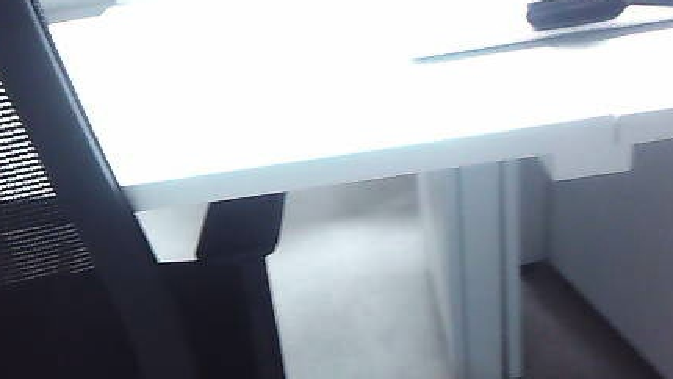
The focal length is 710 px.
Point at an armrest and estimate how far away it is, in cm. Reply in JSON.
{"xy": [243, 226], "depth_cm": 70.8}
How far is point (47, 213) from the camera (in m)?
0.509
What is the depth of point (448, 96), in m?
0.576
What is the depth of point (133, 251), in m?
0.534
